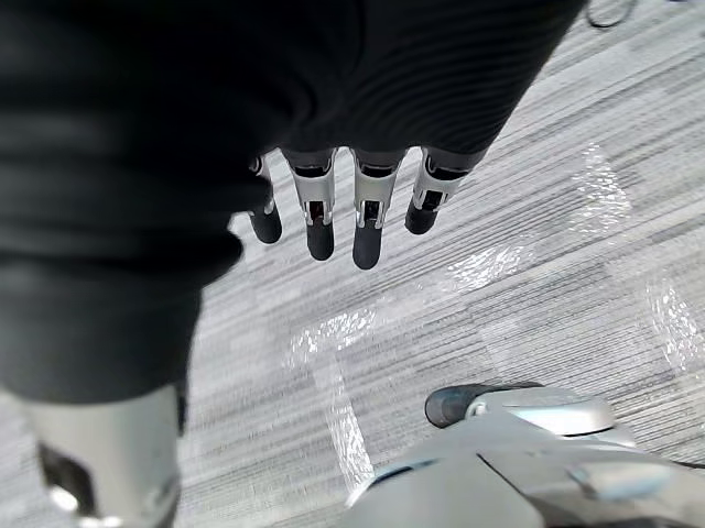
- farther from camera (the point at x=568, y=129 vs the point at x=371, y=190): point at x=568, y=129
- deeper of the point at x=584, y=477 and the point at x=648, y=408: point at x=648, y=408
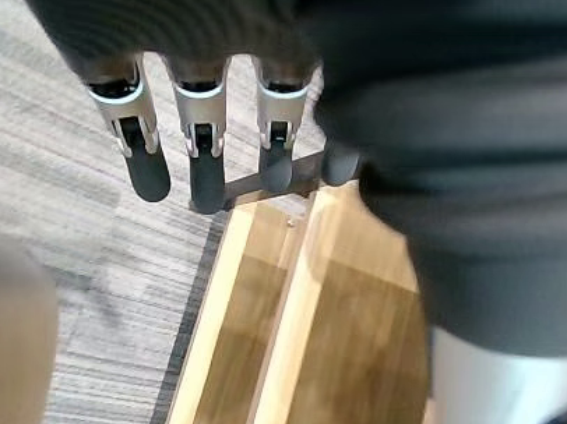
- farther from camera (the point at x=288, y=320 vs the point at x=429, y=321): point at x=288, y=320
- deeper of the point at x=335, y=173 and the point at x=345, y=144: point at x=335, y=173
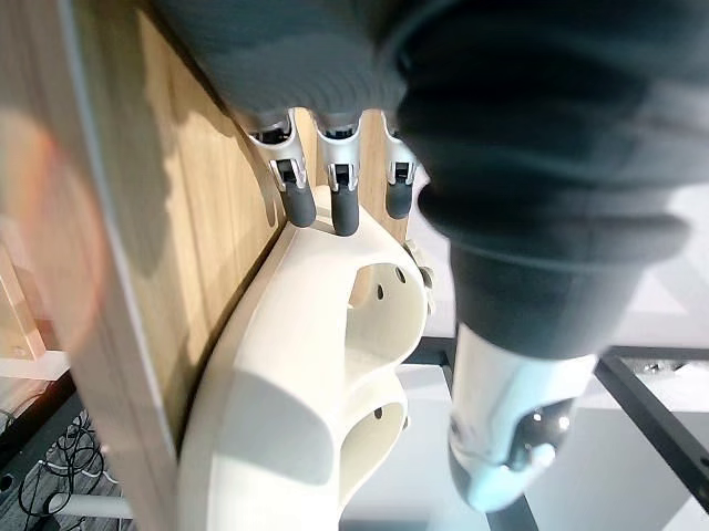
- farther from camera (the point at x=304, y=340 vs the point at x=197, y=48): point at x=304, y=340
